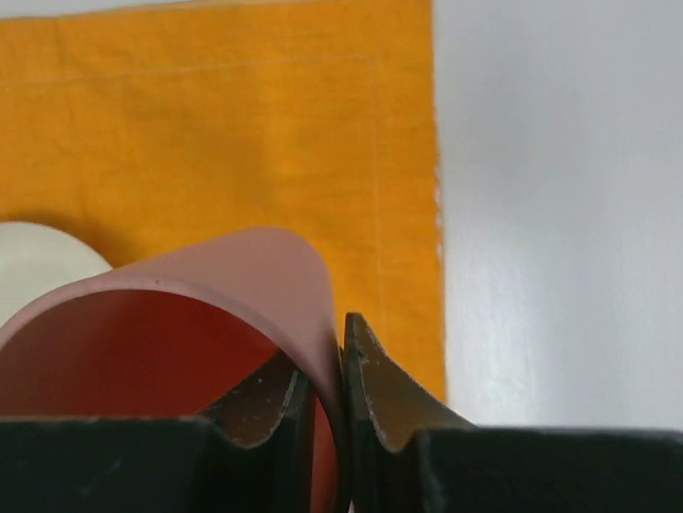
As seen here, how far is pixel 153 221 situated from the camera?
40.2 cm

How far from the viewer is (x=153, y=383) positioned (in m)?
0.167

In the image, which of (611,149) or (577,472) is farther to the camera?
(611,149)

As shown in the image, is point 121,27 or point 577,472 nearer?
point 577,472

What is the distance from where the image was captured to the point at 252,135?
391mm

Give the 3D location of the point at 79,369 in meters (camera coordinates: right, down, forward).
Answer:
(-0.074, 0.032, 0.140)

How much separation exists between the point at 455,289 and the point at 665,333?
0.172 metres

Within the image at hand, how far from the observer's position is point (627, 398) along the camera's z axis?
0.401 metres

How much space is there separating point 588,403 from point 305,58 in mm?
356

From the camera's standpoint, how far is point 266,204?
395 mm

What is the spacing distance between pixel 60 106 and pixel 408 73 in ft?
0.911

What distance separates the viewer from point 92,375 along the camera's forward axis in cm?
14.5

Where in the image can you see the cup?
[177, 324]

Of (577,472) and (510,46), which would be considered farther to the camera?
(510,46)

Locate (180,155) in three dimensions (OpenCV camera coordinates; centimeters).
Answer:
(-12.8, -8.0, 39.5)

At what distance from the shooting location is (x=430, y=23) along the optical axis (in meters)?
0.376

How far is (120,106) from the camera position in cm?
39.4

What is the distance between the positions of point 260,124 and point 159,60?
9.4cm
